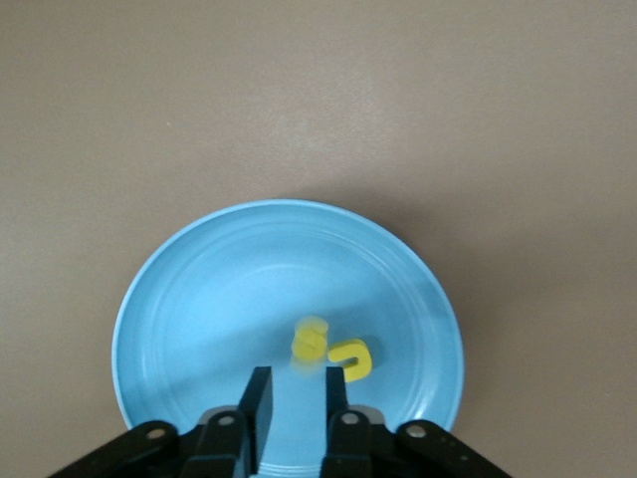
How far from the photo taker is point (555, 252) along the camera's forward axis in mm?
226

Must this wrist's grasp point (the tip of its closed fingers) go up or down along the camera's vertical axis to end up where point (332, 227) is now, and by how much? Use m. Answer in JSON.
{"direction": "up", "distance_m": 0.071}

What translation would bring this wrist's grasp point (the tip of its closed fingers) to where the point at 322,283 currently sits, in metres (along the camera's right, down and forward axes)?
(0.011, -0.039, 0.063)

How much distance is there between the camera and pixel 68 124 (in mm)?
222

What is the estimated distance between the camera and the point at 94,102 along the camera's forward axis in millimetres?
220

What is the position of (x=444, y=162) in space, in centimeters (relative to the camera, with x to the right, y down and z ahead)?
(7.0, -4.6, 22.0)

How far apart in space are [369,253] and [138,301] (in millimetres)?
133

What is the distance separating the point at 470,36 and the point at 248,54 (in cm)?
12.2

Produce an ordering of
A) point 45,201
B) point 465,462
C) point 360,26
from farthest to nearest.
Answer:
point 45,201 → point 360,26 → point 465,462

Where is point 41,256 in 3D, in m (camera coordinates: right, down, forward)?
(-0.173, 0.008, 0.235)

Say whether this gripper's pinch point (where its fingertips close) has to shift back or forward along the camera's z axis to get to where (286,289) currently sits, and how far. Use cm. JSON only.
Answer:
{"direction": "forward", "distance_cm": 6.4}

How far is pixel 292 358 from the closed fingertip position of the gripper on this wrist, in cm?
7.2

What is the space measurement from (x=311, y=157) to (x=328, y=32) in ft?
0.224

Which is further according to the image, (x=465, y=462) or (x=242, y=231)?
(x=242, y=231)

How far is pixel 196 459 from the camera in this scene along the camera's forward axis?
0.301ft

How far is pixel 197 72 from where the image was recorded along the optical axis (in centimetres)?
21.5

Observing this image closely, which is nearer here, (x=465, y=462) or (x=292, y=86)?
(x=465, y=462)

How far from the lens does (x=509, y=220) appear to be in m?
0.224

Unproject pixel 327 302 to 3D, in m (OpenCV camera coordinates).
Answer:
(0.004, 0.035, 0.229)

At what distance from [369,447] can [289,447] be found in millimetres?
163

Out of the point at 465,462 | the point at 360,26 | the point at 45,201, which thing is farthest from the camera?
the point at 45,201

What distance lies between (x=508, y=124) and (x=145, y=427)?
0.222 metres

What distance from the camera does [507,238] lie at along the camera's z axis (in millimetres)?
225

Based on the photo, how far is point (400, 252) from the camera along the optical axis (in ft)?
0.674

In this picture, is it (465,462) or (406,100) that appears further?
(406,100)

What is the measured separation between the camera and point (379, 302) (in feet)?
0.741

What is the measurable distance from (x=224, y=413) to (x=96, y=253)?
165 millimetres
